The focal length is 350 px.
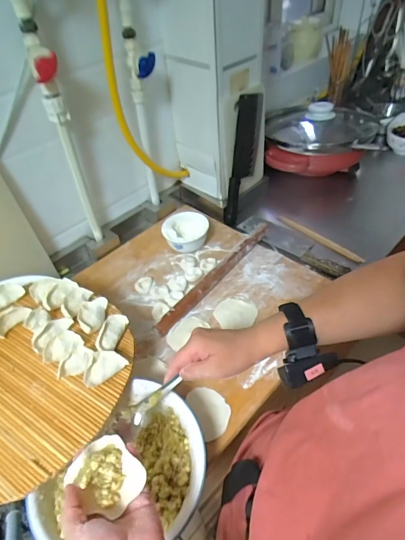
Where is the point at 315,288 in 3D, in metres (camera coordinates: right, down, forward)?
(0.227, 0.037, 0.713)

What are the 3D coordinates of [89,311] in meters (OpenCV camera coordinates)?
(-0.180, 0.066, 0.564)

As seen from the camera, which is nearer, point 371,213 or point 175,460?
point 175,460

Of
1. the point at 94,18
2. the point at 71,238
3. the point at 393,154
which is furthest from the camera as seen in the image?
the point at 393,154

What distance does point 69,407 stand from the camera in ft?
1.584

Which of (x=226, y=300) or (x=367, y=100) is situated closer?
(x=226, y=300)

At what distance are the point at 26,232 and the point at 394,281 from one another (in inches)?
25.95

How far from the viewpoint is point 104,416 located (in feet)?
1.558

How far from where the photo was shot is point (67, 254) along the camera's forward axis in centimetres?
83.7

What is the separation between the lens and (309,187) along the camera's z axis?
3.270ft

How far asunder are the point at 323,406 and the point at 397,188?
2.982 feet

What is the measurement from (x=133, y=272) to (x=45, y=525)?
1.588 feet

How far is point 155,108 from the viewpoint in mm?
880

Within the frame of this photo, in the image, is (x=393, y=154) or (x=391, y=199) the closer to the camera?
(x=391, y=199)

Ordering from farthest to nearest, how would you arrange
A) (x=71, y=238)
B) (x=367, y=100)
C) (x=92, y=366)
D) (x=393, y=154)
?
(x=367, y=100), (x=393, y=154), (x=71, y=238), (x=92, y=366)

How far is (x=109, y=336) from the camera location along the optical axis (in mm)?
532

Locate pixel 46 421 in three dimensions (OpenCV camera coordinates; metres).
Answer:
(-0.208, 0.202, 0.470)

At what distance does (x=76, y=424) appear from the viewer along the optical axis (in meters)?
0.467

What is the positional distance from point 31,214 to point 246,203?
517 mm

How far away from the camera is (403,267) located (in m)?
0.402

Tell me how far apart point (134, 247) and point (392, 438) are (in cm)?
70.7

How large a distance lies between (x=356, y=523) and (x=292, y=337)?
20.8cm

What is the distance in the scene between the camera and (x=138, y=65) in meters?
0.695
